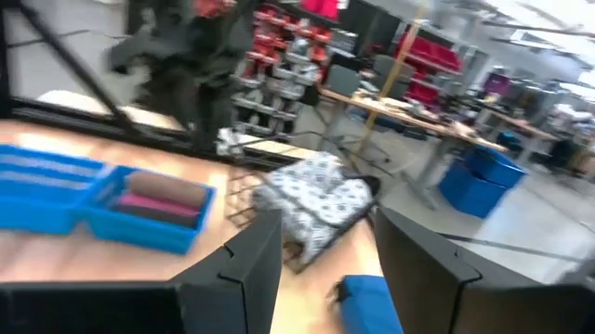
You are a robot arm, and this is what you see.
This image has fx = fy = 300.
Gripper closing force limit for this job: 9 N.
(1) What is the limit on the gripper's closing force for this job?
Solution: The gripper's closing force is limited to 9 N.
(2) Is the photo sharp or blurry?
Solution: The photo is blurry, as if the camera was moving or out of focus.
(3) depth of the spot at (139, 200)
Give it in inches.
Solution: 16.7
(4) the surface at (145, 193) vs the surface at (531, 127), which is further away
Solution: surface at (531, 127)
(5) What's the distance from my viewpoint to the surface at (219, 314) (inches)?
Solution: 1.8
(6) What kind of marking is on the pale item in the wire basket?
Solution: Dark spots or small patches
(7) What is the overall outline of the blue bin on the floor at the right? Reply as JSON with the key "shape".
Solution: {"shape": "boxy"}
(8) Is the pale patterned fabric pack at (316, 200) or is the spot at (172, 189) the farther one from the camera?
Solution: pale patterned fabric pack
